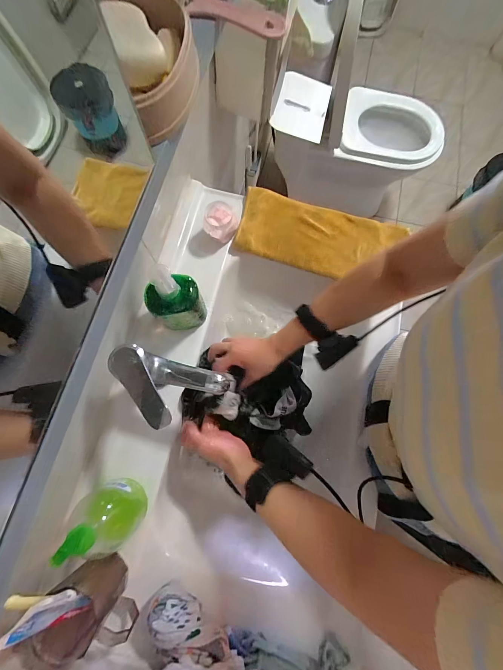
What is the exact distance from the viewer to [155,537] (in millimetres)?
453

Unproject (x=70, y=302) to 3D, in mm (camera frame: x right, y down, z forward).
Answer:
(-302, -54, 475)

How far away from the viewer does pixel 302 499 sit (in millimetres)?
352

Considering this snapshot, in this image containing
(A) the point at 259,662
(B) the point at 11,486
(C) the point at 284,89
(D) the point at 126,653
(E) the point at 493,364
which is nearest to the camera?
(E) the point at 493,364

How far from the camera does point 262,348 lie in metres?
0.468

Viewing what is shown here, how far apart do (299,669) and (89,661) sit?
0.286 metres

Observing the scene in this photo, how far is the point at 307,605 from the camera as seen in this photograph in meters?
0.444

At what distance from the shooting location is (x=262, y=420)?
21.93 inches

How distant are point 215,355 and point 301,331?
15.6 centimetres

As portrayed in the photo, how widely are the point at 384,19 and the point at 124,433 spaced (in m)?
2.578

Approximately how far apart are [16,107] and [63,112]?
29.2 centimetres

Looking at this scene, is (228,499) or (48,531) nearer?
(48,531)

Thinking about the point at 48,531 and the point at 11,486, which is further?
the point at 11,486

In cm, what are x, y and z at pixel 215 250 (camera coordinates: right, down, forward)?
(-7.4, -17.0, 57.6)

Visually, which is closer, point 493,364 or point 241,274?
point 493,364

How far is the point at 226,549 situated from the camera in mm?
475

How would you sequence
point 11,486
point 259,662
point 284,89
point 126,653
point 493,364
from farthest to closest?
point 284,89 > point 11,486 > point 126,653 > point 259,662 > point 493,364

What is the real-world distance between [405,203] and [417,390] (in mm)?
1810

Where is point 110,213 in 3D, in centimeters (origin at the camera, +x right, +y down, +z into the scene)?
(-28.7, -24.8, 58.0)

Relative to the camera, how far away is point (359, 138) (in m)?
1.137

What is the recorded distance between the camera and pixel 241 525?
511 millimetres

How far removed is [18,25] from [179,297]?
1728 millimetres

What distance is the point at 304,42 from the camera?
0.791 m
